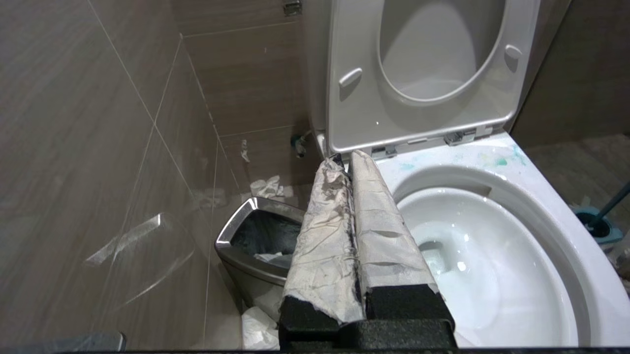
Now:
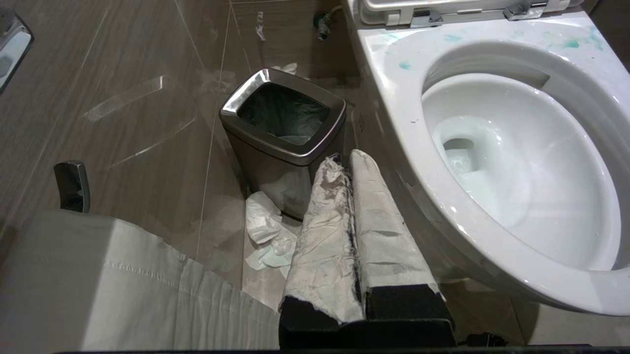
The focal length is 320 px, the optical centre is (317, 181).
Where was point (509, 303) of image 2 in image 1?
out of view
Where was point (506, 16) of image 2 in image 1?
[446, 142]
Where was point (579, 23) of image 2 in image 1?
[504, 143]
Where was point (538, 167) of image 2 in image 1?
[501, 265]
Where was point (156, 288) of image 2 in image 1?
out of view
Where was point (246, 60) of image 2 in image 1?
[234, 177]
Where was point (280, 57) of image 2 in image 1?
[264, 172]
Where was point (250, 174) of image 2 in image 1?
[245, 292]
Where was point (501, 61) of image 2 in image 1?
[449, 179]
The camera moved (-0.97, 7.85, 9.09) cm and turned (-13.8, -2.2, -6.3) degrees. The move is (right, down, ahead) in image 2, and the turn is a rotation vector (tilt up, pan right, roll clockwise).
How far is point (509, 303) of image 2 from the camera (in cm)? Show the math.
Same point in image 1: out of view, so can't triangulate
Estimated depth ≈ 68.7 cm
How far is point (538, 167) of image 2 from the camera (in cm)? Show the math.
Same point in image 1: (501, 265)
Lens distortion: small
Corrected for the turn = (501, 265) rotated by (13.8, 2.2, 6.3) degrees = (504, 207)
Shift in y = 207 − 167 = 40 px
Pixels from centre = 207 − 181 = 26 px
Depth = (focal length × move down − pixels from centre × move ahead) ÷ shift = (320 × 7.85 − 26 × 9.09) ÷ 40 = (2512 − 236.34) ÷ 40 = 2275.66 ÷ 40 = 56.9 cm
